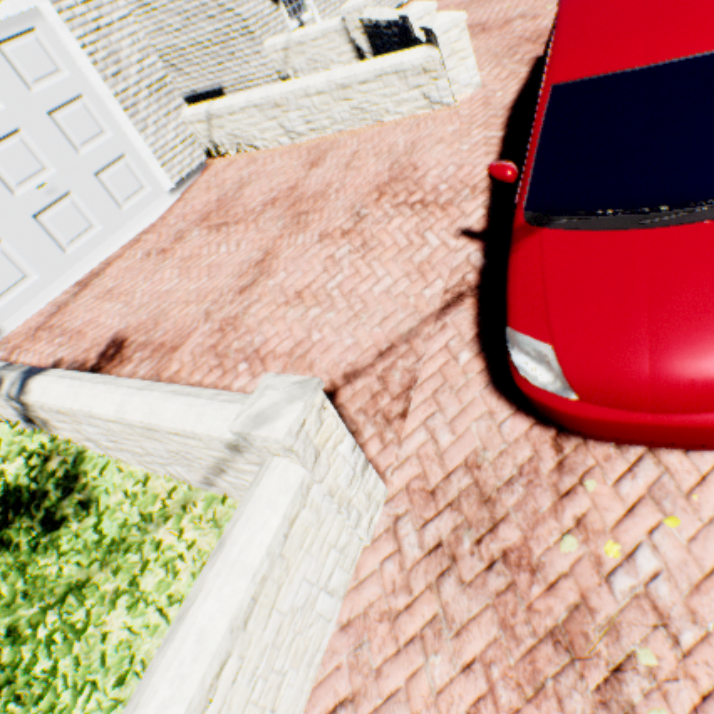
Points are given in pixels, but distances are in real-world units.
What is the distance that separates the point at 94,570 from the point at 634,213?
5076mm

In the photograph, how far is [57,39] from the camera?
23.8ft

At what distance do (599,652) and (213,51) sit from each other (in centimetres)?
1164

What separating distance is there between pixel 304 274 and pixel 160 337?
184cm

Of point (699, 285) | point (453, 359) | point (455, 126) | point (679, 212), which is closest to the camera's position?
point (699, 285)

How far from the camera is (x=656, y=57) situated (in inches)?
122

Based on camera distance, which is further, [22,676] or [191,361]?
[191,361]

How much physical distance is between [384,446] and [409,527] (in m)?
0.68

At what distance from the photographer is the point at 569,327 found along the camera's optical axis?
3104 millimetres

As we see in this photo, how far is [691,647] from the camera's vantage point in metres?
2.82

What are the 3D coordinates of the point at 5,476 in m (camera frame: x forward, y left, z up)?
(5.90, 3.42, -1.13)

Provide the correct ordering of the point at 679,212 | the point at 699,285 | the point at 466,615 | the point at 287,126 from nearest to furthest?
the point at 699,285 → the point at 679,212 → the point at 466,615 → the point at 287,126

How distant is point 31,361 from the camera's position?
6823 mm

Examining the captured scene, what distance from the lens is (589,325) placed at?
3.03 meters

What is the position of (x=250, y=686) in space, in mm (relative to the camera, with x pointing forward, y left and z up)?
(3250, 551, -1766)

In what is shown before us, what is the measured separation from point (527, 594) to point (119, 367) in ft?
16.0

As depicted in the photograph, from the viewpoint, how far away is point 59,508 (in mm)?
5540

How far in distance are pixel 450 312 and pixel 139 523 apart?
329cm

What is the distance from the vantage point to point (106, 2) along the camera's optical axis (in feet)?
25.1

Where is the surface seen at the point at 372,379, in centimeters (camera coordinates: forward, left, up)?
(478, -16, -17)

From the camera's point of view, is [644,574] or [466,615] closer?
[644,574]

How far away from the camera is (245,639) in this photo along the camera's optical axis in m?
3.19
